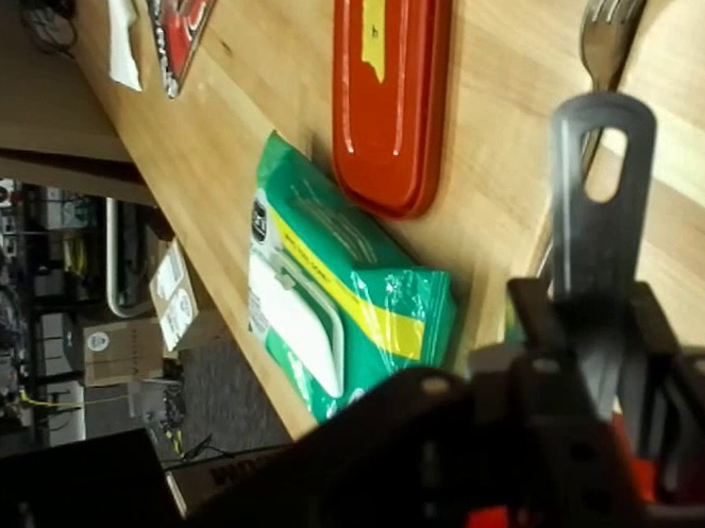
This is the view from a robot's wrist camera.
In camera coordinates, pixel (194, 474) has a depth of 1.70 meters.
The distance from the red case located at (392, 54) to the fork located at (615, 14) is 0.16 meters.
The red case located at (392, 54) appears at a camera distance of 0.45 meters.
Looking at the fork located at (615, 14) and the green wipes pack located at (361, 289), the one further back is the green wipes pack.
Between pixel (198, 377) and pixel (2, 143), the more distant from the lens is pixel (198, 377).
Pixel (596, 384) is at a depth of 0.16 meters.
The range from the camera to pixel (413, 34) is 0.43 meters.
